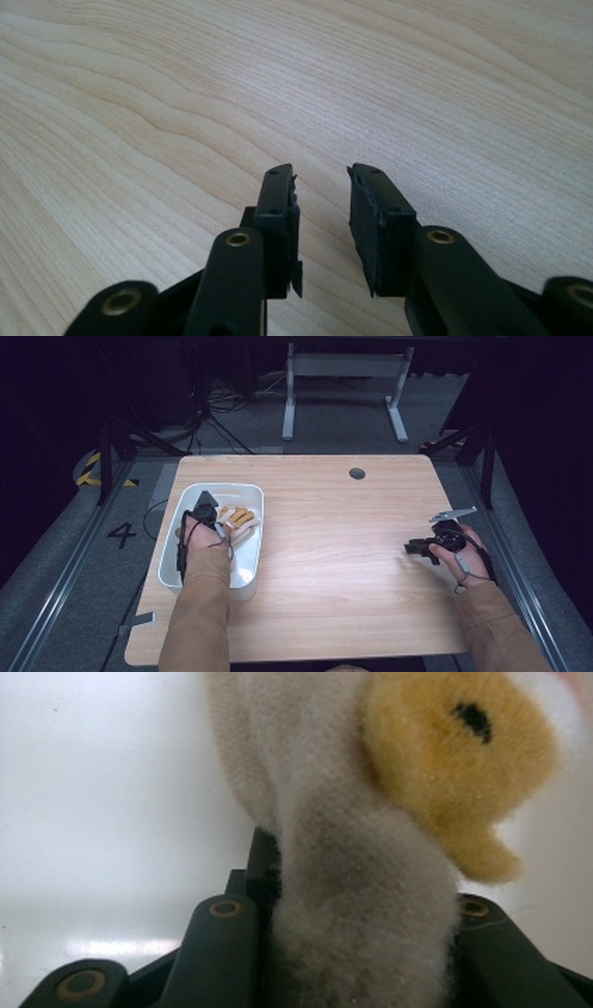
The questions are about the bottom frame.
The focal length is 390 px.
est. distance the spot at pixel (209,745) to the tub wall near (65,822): 50 millimetres
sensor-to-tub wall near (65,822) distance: 119 millimetres
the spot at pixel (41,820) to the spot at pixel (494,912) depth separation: 39 millimetres
